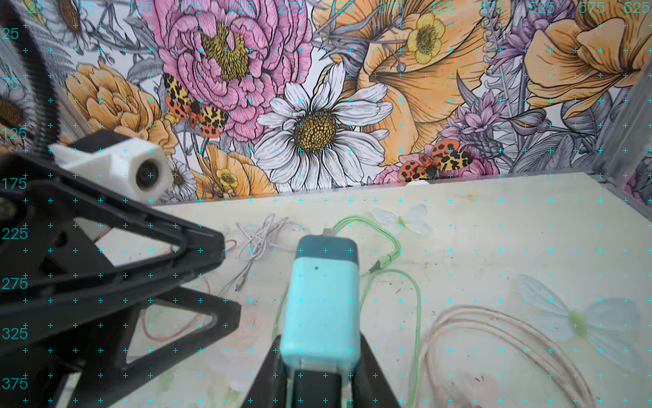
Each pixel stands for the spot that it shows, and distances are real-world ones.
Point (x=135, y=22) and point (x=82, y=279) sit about 0.623 m from each other.
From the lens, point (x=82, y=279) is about 0.068 m away.
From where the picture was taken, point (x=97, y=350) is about 0.118 m away.
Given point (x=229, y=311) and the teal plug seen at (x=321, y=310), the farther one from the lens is point (x=229, y=311).
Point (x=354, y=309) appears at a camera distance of 0.078 m.
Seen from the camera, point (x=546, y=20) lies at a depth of 0.354 m.
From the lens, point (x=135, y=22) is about 0.459 m away.
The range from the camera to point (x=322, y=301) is 0.078 m.
